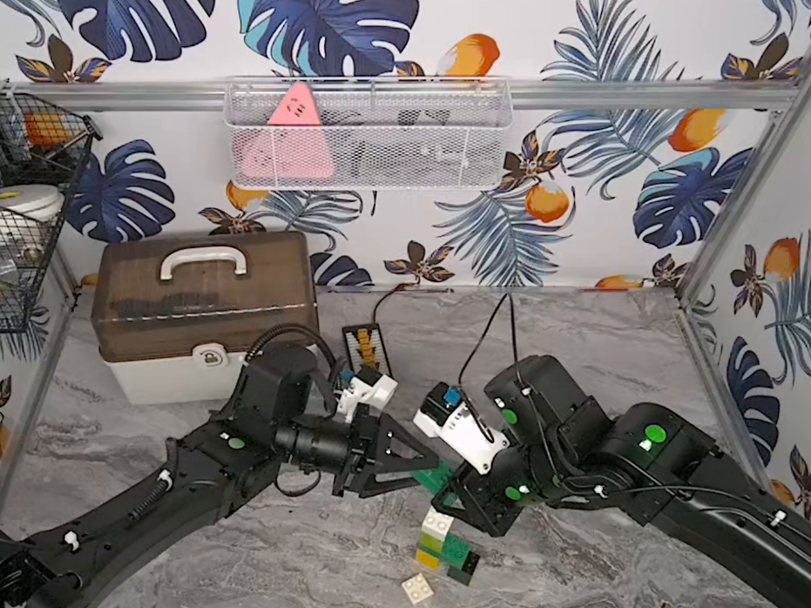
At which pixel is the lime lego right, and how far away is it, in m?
(456, 550), 0.858 m
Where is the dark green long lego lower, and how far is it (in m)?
(435, 479), 0.694 m
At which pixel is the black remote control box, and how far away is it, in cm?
(366, 346), 112.5 cm
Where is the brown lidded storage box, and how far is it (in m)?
(182, 315), 0.901 m
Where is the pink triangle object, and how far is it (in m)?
(293, 138), 0.934 m
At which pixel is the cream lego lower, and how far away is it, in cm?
(417, 589), 86.0 cm
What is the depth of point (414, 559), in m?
0.902
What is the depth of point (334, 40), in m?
0.904
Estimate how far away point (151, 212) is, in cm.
114.8
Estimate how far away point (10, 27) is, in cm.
88.4
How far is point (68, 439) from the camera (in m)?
1.034
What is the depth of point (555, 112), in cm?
98.8
